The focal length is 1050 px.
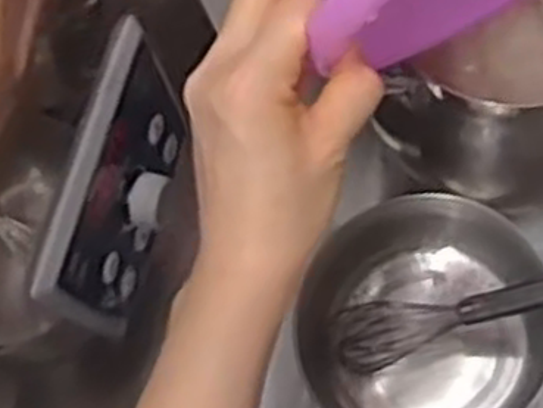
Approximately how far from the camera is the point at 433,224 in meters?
0.691

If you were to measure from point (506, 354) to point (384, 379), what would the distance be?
85mm

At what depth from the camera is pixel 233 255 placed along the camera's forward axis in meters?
0.427

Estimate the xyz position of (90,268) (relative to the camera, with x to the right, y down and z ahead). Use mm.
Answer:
(-77, 29, 479)

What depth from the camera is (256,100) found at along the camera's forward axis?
41.4 cm

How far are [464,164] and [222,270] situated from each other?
25.2 centimetres

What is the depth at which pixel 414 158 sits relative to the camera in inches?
25.12

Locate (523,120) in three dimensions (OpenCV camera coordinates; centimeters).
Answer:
(14.7, -4.9, 60.2)

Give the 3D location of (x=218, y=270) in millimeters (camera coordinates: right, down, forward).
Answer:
(-20, 26, 426)

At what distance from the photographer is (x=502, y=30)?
64.8 centimetres

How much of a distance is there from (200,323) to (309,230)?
57 millimetres

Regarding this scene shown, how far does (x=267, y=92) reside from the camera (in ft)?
1.352

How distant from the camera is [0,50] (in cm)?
46.9

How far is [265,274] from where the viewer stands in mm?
425

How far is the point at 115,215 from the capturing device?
494 millimetres
